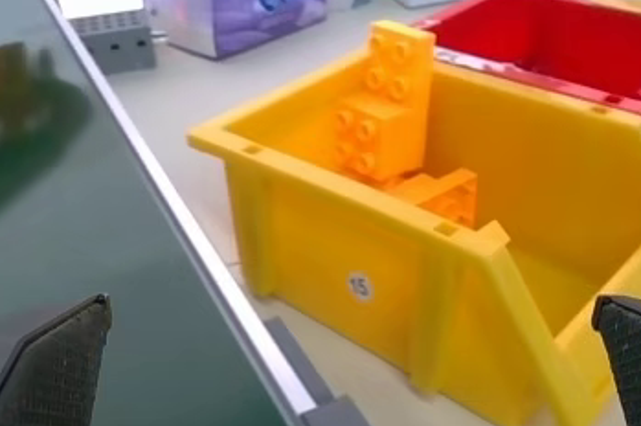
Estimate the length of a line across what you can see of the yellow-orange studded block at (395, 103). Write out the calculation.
Real span ≈ 3.8 cm
Edges: (344, 98), (426, 107)
Apparent span = √((426 − 344)² + (107 − 98)²) = 82 px
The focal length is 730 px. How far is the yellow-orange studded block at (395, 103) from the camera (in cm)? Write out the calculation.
Distance = focal length × real span ÷ apparent span = 730 × 3.8 ÷ 82 = 33.8 cm
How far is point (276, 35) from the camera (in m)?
0.59
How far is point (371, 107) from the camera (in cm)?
33.5
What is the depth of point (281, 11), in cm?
58.4
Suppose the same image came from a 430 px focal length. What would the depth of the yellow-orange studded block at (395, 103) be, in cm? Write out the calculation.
Distance = focal length × real span ÷ apparent span = 430 × 3.8 ÷ 82 = 19.9 cm
